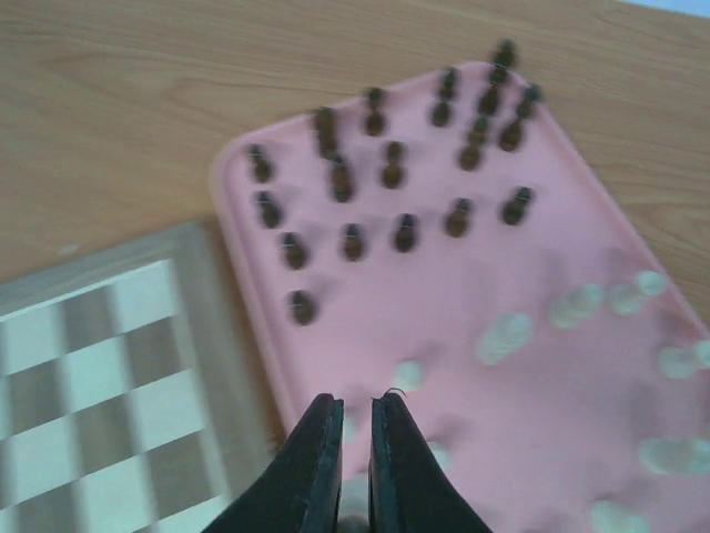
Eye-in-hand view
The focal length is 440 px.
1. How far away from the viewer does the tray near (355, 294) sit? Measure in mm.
255mm.
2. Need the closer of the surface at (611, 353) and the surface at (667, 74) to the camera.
The surface at (611, 353).
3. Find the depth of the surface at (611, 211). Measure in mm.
259mm.
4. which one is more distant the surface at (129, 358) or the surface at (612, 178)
The surface at (612, 178).
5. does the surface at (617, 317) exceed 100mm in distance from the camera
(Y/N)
Y.
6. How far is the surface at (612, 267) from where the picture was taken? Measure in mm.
257mm.
